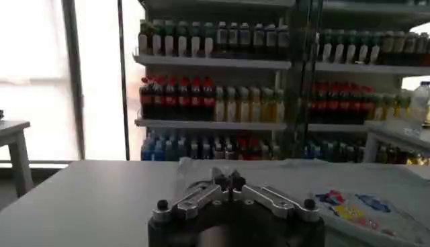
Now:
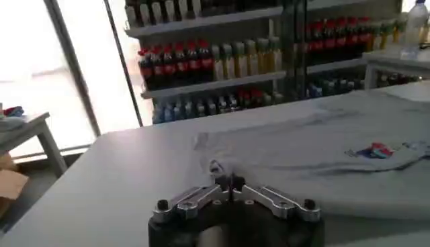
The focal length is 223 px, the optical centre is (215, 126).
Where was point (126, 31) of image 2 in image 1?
[134, 56]
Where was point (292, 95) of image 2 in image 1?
[290, 149]
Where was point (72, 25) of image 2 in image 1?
[84, 42]
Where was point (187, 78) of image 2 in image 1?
[186, 113]
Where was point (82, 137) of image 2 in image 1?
[63, 152]
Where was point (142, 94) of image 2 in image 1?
[136, 121]
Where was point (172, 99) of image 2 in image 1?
[166, 132]
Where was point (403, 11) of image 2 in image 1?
[403, 87]
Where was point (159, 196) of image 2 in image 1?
out of view
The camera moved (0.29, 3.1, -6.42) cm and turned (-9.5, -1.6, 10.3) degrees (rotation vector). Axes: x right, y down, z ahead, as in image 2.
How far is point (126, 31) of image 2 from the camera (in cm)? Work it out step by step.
In image 1: (134, 56)
Lens distortion: small
With the camera's turn undone = (134, 56) rotated by (9.5, 1.6, -10.3) degrees = (121, 30)
Disparity in x = 121 - 126 = -5 px, too small to triangulate
Depth by eye ≈ 123.8 cm
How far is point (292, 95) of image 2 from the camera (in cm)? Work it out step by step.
In image 1: (290, 149)
Lens distortion: small
With the camera's turn undone = (290, 149) rotated by (9.5, 1.6, -10.3) degrees = (297, 98)
Disparity in x = 297 - 292 = 5 px, too small to triangulate
Depth by eye ≈ 134.9 cm
